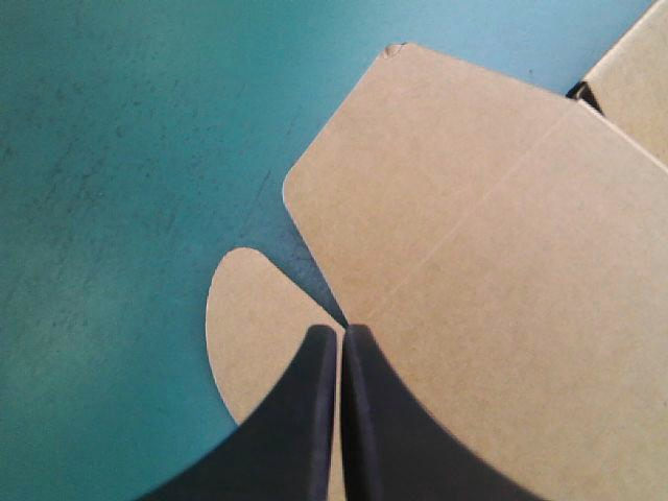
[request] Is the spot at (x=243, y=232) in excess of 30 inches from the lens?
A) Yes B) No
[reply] B
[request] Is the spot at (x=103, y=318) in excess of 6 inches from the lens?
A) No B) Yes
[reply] B
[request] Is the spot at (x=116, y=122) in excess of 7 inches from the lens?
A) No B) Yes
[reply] B
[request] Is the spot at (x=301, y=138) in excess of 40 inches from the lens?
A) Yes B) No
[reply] B
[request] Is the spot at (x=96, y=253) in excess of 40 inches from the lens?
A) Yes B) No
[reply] B
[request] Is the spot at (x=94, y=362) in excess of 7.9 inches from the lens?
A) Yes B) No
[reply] A
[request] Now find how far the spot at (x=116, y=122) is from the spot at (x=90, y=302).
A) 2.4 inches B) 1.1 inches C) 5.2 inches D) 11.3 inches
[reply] C
